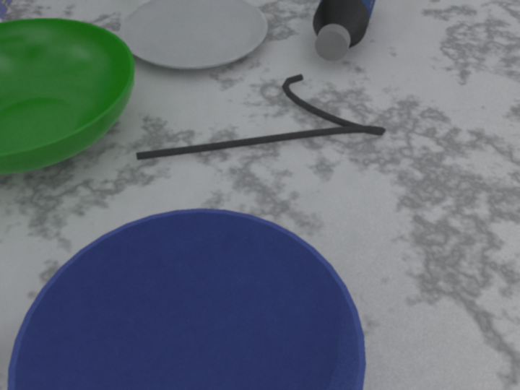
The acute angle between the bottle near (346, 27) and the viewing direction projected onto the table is 16°.
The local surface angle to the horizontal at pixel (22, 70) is 39°.
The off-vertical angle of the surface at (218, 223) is 7°.
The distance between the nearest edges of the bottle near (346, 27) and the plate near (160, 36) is 4.5 cm.
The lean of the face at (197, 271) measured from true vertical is 34°.
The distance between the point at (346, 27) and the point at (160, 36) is 18.5 cm.
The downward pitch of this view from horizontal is 47°.
